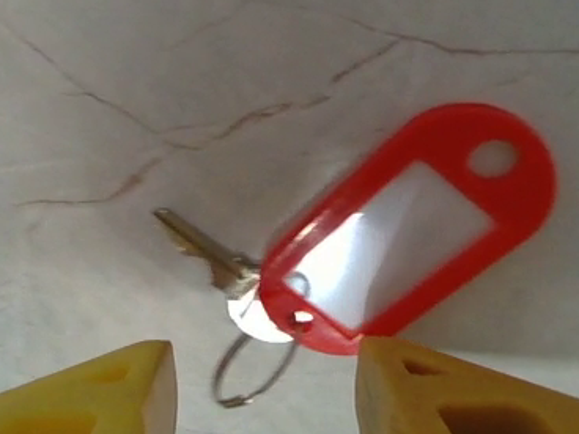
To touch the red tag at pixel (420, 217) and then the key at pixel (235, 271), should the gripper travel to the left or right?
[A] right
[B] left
[B] left
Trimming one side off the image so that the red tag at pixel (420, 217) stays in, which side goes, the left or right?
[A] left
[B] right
[A] left
